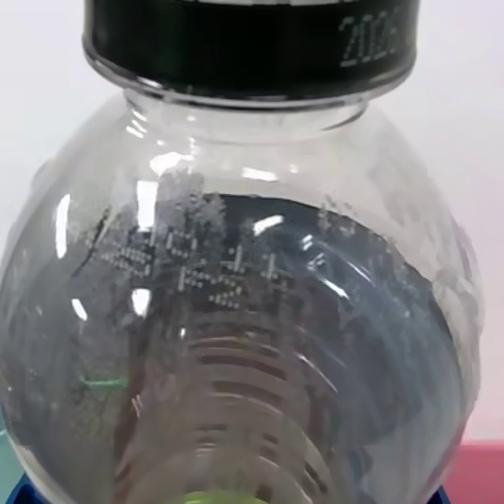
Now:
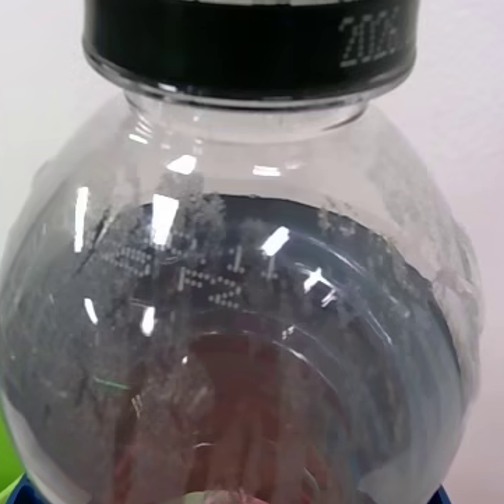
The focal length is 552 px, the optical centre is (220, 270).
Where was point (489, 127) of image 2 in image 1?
out of view
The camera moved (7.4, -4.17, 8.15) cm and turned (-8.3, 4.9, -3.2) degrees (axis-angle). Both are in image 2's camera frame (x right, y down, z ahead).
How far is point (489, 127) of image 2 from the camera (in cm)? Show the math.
Match in image 1: out of view, so can't triangulate
Depth by eye ≈ 24.9 cm
